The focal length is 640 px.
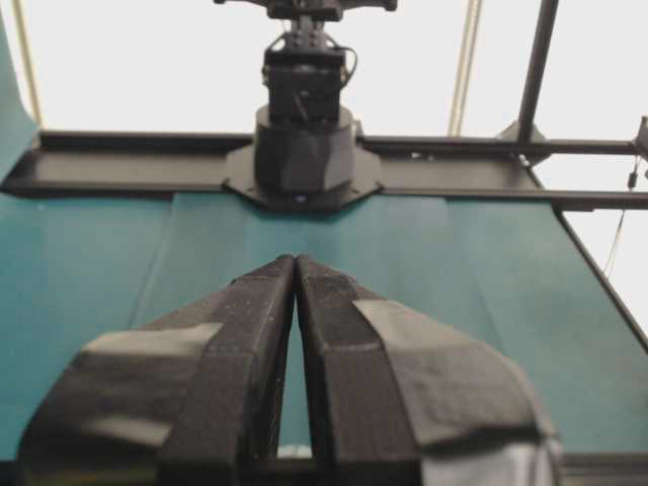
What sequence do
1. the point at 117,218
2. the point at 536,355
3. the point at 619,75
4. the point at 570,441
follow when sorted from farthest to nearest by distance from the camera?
1. the point at 619,75
2. the point at 117,218
3. the point at 536,355
4. the point at 570,441

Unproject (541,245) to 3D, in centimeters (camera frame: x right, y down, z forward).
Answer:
(24.8, 0.7, 69.6)

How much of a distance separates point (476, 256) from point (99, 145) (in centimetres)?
53.7

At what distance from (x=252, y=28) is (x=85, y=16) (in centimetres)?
34.7

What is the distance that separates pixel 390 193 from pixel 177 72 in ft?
2.582

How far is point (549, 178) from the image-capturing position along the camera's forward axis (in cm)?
87.9

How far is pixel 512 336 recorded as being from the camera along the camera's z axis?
56.6 cm

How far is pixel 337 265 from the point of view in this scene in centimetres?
65.3

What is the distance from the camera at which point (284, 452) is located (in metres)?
0.448

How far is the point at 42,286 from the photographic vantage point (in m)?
0.617

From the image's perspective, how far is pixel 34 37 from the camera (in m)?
1.361

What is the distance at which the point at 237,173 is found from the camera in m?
0.800

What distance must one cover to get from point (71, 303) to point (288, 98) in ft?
1.031

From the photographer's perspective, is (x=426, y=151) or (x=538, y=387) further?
(x=426, y=151)

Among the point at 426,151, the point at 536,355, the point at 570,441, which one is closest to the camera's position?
the point at 570,441

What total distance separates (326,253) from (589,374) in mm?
275

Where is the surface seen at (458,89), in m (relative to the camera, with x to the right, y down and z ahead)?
(0.310, -0.317, 1.364)

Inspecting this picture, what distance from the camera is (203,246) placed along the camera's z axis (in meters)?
0.680

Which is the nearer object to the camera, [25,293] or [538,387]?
[538,387]

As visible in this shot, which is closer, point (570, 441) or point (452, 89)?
point (570, 441)

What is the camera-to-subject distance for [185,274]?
2.088 feet

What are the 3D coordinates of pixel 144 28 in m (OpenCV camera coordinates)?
(-0.351, -0.440, 1.345)

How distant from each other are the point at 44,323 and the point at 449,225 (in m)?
0.432
